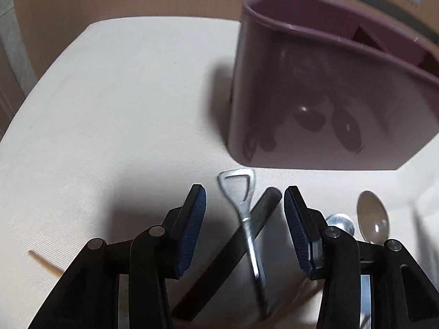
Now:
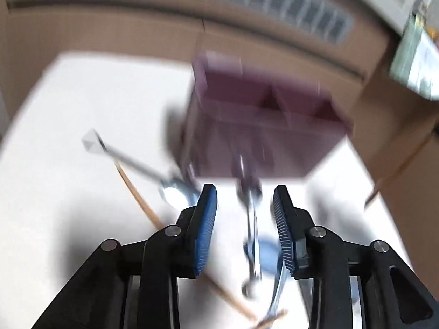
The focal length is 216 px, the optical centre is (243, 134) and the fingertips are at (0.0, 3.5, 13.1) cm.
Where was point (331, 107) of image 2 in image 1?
[437, 62]
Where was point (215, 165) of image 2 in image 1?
[278, 138]
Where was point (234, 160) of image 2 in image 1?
[309, 130]
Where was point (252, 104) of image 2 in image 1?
[337, 34]
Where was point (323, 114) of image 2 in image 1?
[429, 67]
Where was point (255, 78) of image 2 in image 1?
[335, 4]
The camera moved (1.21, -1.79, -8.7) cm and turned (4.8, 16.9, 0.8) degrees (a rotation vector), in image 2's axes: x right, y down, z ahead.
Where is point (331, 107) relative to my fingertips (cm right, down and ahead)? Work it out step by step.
Same point in image 1: (437, 62)
Lens distortion: too large to triangulate
Depth ≈ 26.9 cm
Right of the camera ≈ 11.7 cm
Down from the camera ≈ -3.5 cm
From the fingertips = (right, down, depth) − fingertips = (11.7, -3.5, 26.9) − (0.0, 3.5, 13.1) = (11.7, -7.0, 13.8) cm
Between the fingers? no
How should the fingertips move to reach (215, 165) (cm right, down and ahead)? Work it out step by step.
Same point in image 1: (278, 138)
Lens distortion: small
Corrected for the turn = (278, 138) rotated by (-4.8, -16.9, -0.8) degrees = (214, 156)
Disparity in y = 156 − 165 = -9 px, too small to triangulate
Depth ≈ 21.1 cm
Right of the camera = (x − centre x) × depth ÷ focal length = (215 − 243) × 21.1 ÷ 216 = -2.7 cm
Down from the camera = (y − centre y) × depth ÷ focal length = (165 − 134) × 21.1 ÷ 216 = 3.0 cm
From the fingertips = (right, down, depth) − fingertips = (-2.7, 3.0, 21.1) − (0.0, 3.5, 13.1) = (-2.7, -0.5, 8.0) cm
Between the fingers? no
